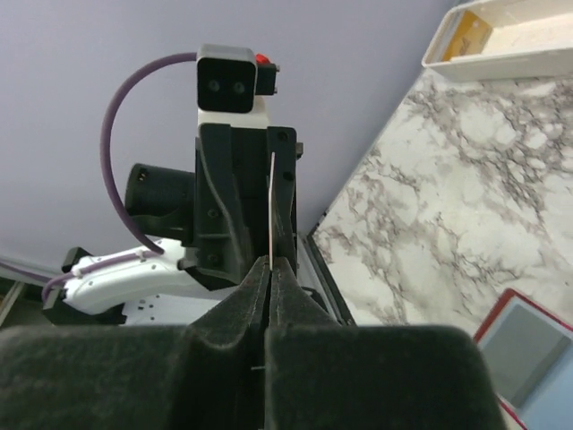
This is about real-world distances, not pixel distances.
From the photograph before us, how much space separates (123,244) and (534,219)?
28.99 inches

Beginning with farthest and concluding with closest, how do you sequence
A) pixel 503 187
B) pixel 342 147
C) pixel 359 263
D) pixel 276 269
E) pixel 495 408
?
pixel 342 147
pixel 359 263
pixel 503 187
pixel 276 269
pixel 495 408

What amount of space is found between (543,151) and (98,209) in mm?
746

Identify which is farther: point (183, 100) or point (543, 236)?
point (183, 100)

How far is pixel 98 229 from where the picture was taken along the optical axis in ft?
2.380

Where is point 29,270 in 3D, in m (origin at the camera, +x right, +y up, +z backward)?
(-0.556, -0.112, -0.741)

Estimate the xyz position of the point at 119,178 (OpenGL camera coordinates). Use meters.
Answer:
(-0.330, 0.075, -0.678)

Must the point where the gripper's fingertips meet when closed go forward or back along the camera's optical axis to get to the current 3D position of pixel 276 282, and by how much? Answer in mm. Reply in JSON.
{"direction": "back", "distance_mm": 40}

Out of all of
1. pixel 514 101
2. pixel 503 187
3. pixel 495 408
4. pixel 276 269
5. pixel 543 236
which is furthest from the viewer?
pixel 514 101

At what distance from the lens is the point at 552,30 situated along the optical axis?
448 millimetres

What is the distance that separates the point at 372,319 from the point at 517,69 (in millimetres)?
398

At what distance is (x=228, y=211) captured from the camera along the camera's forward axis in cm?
19.2

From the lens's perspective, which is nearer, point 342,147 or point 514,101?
point 514,101

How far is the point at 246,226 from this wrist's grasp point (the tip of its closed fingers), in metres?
0.051

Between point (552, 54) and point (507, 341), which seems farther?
point (552, 54)

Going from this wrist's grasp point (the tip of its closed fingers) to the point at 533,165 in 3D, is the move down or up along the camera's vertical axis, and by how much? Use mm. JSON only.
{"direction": "up", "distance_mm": 81}

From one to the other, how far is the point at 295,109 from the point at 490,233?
422 millimetres

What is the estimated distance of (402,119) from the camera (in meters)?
0.657

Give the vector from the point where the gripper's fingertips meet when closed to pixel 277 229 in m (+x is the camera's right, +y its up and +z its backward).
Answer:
(0.000, 0.013, -0.031)

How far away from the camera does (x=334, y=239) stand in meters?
0.712

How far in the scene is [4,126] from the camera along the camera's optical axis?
0.592m

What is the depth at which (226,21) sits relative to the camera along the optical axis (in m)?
0.585

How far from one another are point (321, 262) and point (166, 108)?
1.369ft

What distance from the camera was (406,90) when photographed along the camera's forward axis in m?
0.716

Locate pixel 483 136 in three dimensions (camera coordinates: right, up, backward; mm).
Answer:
(272, 113, -488)

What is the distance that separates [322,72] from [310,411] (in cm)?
70.2

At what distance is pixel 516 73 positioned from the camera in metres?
0.460
